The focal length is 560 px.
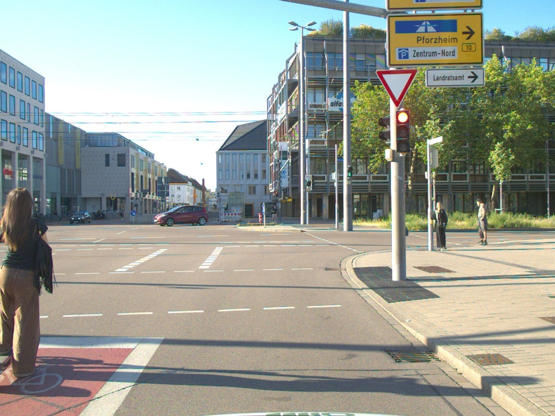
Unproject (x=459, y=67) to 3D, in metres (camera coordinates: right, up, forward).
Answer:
(3.68, 2.70, 11.26)

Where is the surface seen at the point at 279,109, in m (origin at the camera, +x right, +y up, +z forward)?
(0.24, 12.35, 73.14)

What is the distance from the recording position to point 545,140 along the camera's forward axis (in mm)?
68848

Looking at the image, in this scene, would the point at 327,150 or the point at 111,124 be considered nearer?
the point at 111,124

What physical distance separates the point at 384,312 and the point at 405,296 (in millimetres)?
1358

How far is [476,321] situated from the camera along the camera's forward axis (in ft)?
23.6

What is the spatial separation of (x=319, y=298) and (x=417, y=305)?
1.63 meters

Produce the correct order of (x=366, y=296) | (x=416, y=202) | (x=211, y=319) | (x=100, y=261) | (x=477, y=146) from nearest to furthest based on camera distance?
(x=211, y=319)
(x=366, y=296)
(x=100, y=261)
(x=477, y=146)
(x=416, y=202)

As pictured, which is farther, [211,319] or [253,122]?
[253,122]

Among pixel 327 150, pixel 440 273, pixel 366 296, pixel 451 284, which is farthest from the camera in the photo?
pixel 327 150

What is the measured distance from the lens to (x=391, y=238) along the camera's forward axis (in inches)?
970

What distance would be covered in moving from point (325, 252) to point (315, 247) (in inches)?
72.7

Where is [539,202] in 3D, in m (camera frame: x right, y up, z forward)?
(34.72, 0.67, 73.87)

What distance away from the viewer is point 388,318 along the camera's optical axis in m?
7.63

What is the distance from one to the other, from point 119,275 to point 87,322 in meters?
4.68

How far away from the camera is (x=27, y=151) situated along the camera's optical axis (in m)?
79.4

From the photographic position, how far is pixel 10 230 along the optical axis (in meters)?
4.88

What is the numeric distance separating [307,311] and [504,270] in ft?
20.4

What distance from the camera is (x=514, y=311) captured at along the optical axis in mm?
7617

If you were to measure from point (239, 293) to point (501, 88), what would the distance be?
2183 inches

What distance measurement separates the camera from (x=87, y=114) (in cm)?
3319

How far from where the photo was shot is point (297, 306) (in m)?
8.50

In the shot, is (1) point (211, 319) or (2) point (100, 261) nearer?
(1) point (211, 319)
